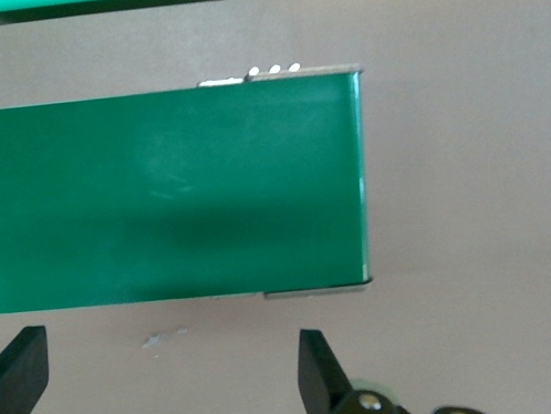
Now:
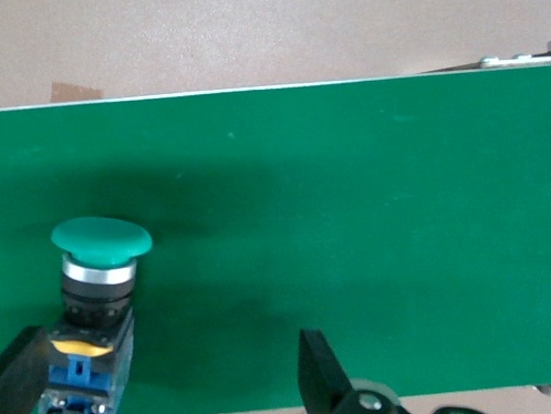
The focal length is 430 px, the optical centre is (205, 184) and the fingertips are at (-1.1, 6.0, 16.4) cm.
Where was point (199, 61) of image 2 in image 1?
[60, 85]
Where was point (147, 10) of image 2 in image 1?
[25, 53]
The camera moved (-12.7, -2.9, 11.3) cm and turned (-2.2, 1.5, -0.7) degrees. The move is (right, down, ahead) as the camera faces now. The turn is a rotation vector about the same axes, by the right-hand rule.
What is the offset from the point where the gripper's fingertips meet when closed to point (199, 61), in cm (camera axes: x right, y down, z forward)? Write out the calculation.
Same point in image 1: (60, 85)
Lens distortion: small
Corrected for the turn = (60, 85) rotated by (2.2, -1.5, 0.7) degrees = (47, 65)
Parallax in x = 47 − 199 = -152 px
Pixels from centre = 47 − 205 = -158 px
Depth = (focal length × move right − pixels from centre × move ahead) ÷ parallax = (430 × (-12.7) − (-158) × 11.3) ÷ (-152) = (-5461 − (-1785.4)) ÷ (-152) = -3675.6 ÷ (-152) = 24.2 cm
Right of the camera = (x − centre x) × depth ÷ focal length = (199 − 205) × 24.2 ÷ 430 = -0.3 cm
Down from the camera = (y − centre y) × depth ÷ focal length = (61 − 184) × 24.2 ÷ 430 = -6.9 cm
From the fingertips = (right, down, depth) − fingertips = (-0.3, -6.9, 24.2) − (-1.1, 6.0, 16.4) = (0.8, -12.9, 7.8) cm
Would the fingertips close on that exact spot? no
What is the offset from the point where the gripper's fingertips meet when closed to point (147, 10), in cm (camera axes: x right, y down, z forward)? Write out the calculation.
Same point in image 1: (25, 53)
Lens distortion: small
Corrected for the turn = (25, 53) rotated by (2.2, -1.5, 0.7) degrees = (11, 31)
Parallax in x = 11 − 147 = -136 px
Pixels from centre = 11 − 205 = -194 px
Depth = (focal length × move right − pixels from centre × move ahead) ÷ parallax = (430 × (-12.7) − (-194) × 11.3) ÷ (-136) = (-5461 − (-2192.2)) ÷ (-136) = -3268.8 ÷ (-136) = 24.0 cm
Right of the camera = (x − centre x) × depth ÷ focal length = (147 − 205) × 24.0 ÷ 430 = -3.2 cm
Down from the camera = (y − centre y) × depth ÷ focal length = (10 − 184) × 24.0 ÷ 430 = -9.7 cm
From the fingertips = (right, down, depth) − fingertips = (-3.2, -9.7, 24.0) − (-1.1, 6.0, 16.4) = (-2.1, -15.7, 7.6) cm
Would the fingertips close on that exact spot? no
